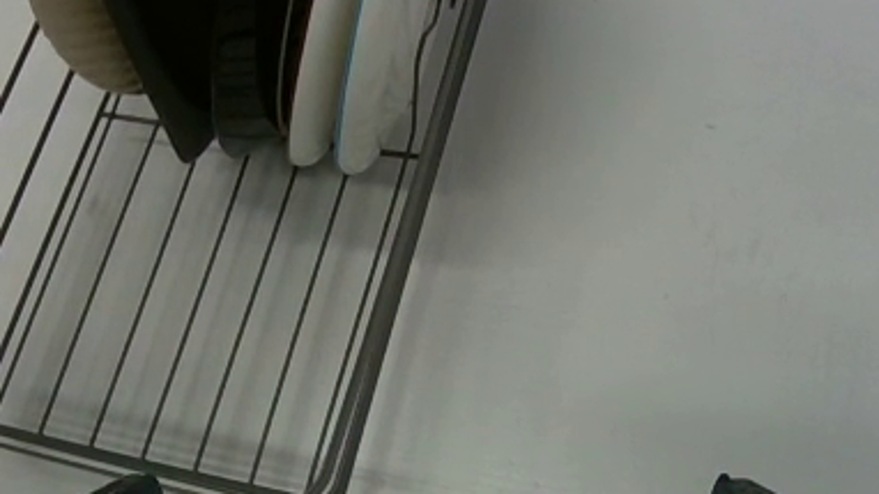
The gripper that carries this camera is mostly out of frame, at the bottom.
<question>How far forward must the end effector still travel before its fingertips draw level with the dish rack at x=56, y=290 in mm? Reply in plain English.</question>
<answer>Estimated 288 mm.</answer>
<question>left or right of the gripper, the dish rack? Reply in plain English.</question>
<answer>That's left.</answer>
